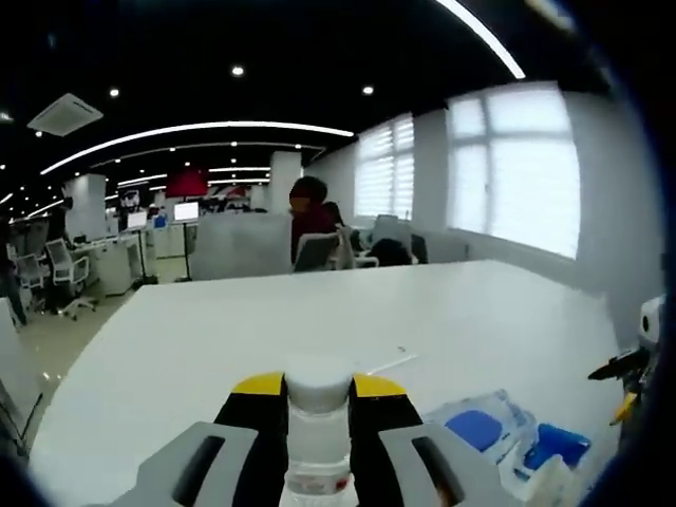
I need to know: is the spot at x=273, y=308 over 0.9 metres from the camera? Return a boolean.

false

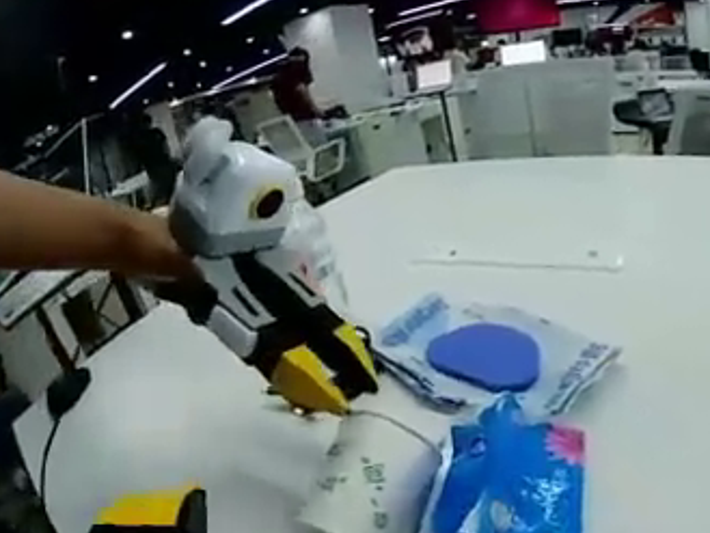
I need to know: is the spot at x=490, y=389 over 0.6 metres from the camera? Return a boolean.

false

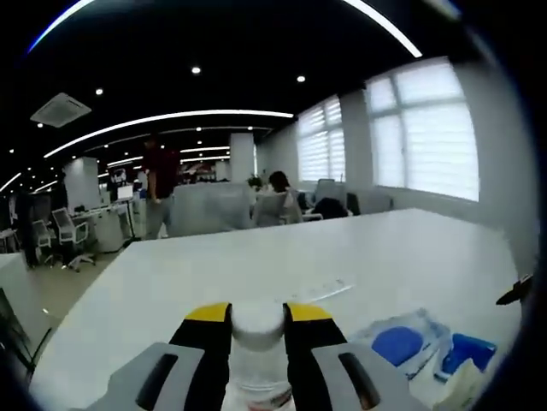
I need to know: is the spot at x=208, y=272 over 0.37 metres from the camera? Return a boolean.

true

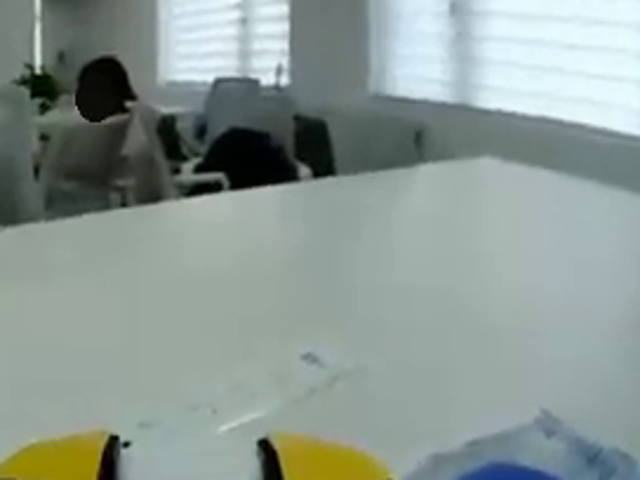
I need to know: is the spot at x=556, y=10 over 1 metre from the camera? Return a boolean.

true

